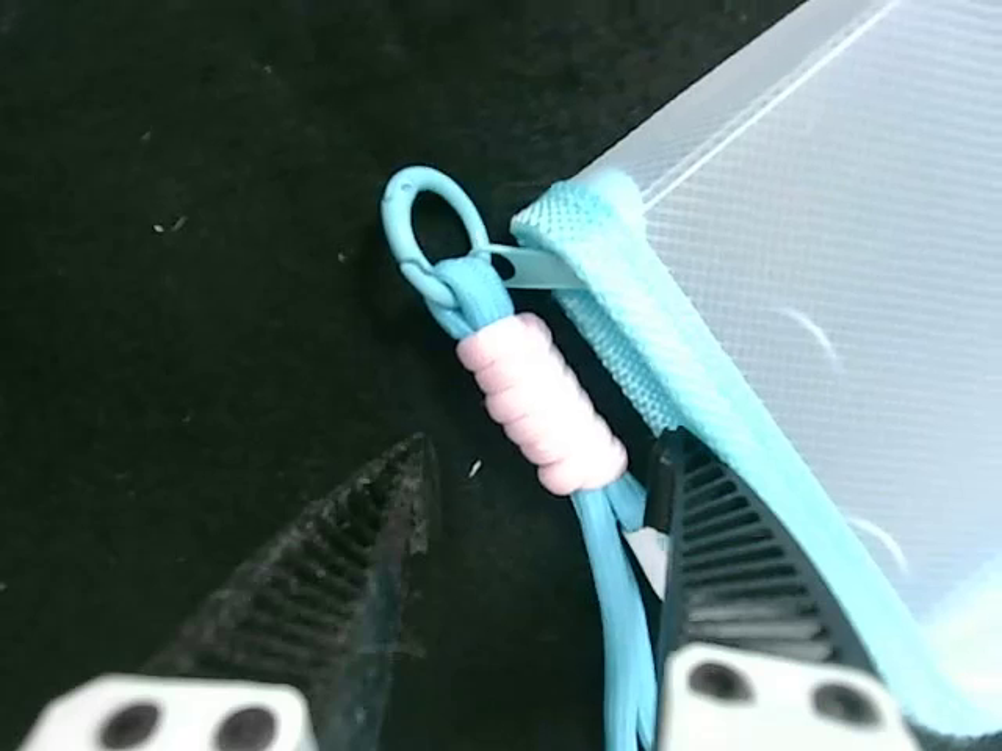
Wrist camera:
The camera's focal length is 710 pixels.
From the camera, how far is the pink ribbed bead at pixel column 544, row 410? Give it in mm. A rough figure will do. Answer: The pink ribbed bead at pixel column 544, row 410 has a depth from the camera of 125 millimeters.
What's the pink ribbed bead at pixel column 544, row 410's width? Give it in mm. A rough figure will do. Answer: To fit around the pink ribbed bead at pixel column 544, row 410, the fingers should spread 16 millimeters.
The pink ribbed bead at pixel column 544, row 410: how long? Give it in mm. A rough figure will do. Answer: End to end, the pink ribbed bead at pixel column 544, row 410 spans about 36 millimeters.
